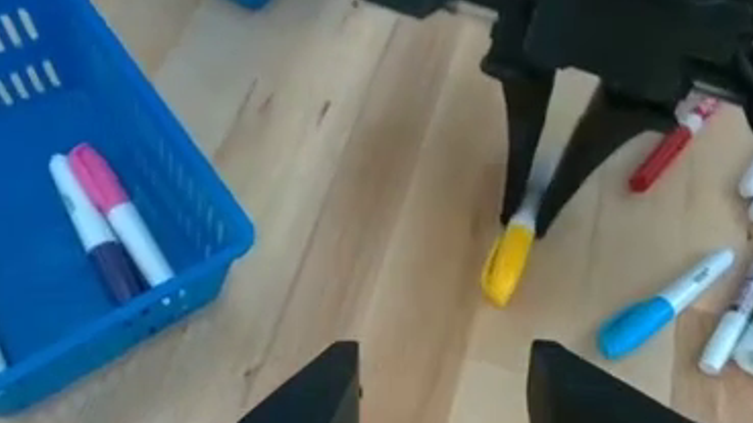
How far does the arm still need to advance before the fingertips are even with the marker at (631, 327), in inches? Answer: Around 5.9 in forward.
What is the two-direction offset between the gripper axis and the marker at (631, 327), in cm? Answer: It's 9.0 cm right and 6.4 cm down in the gripper's frame.
